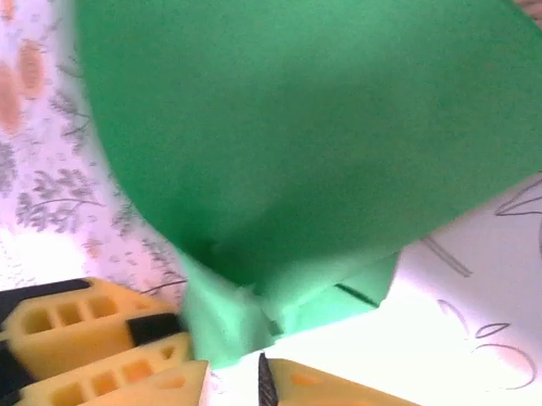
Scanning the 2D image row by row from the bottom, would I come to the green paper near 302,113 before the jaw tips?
nope
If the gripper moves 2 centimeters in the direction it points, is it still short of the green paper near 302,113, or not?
yep
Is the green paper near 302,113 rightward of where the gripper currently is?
yep
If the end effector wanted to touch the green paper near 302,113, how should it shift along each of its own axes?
1.7 centimeters right, 5.0 centimeters up and 3.9 centimeters forward
